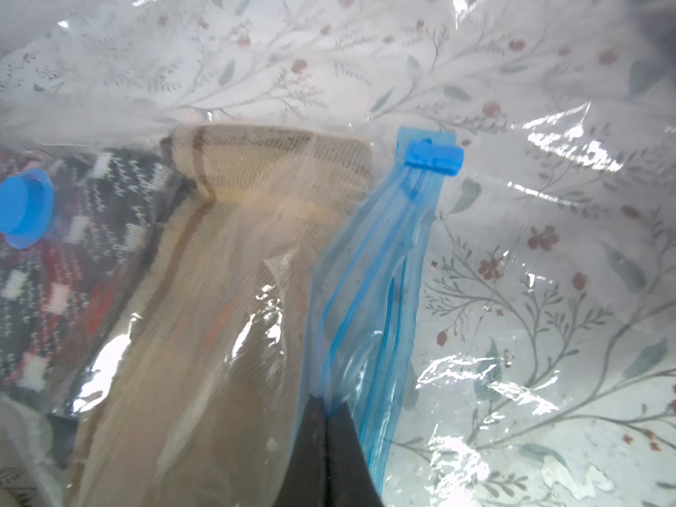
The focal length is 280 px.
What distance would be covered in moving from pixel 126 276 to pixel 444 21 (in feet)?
0.938

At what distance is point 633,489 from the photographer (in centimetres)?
13.5

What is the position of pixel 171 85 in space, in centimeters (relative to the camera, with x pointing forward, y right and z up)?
(28.7, -16.9, 16.0)

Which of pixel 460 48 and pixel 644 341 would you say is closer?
pixel 644 341

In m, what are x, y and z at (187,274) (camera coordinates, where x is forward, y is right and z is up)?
(0.155, -0.082, -0.011)

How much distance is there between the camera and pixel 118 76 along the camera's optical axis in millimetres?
316

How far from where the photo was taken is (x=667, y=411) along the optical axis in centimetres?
13.8

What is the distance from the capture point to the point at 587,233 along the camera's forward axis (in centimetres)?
16.4

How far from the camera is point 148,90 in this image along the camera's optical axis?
295 mm

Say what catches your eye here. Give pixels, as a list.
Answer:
- vacuum bag (368,272)
- scarf (211,308)

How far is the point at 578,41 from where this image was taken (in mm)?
193

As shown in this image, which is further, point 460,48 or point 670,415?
point 460,48

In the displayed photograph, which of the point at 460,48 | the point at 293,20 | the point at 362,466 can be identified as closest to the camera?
the point at 362,466

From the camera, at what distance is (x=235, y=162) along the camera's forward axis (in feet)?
0.510

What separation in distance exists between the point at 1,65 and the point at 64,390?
19.88 inches

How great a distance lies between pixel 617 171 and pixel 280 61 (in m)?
0.265

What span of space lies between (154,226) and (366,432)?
0.549 feet

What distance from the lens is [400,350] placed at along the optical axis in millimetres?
168
